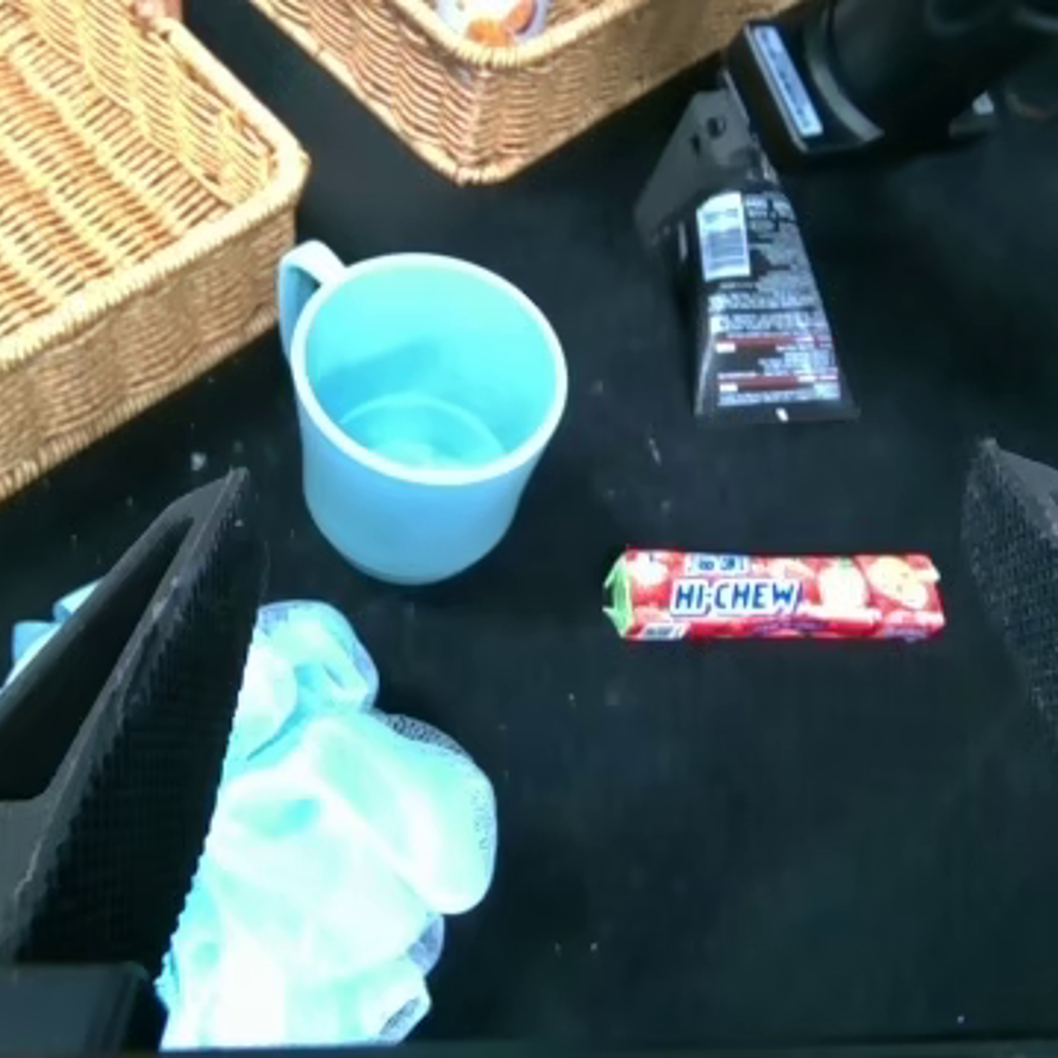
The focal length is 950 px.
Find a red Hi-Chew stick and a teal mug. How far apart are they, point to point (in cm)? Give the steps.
Red Hi-Chew stick: at (683, 592), depth: about 34.0 cm
Teal mug: at (421, 348), depth: about 31.8 cm
Gap across the image: about 12.3 cm
Depth gap = 34.0 - 31.8 = 2.2 cm
Straight-line distance = sqrt(gap across the image^2 + depth gap^2) = sqrt(12.3^2 + 2.2^2) = 12.5 cm
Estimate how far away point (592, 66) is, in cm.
42.5
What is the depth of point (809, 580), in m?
0.353
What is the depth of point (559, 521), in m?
0.365
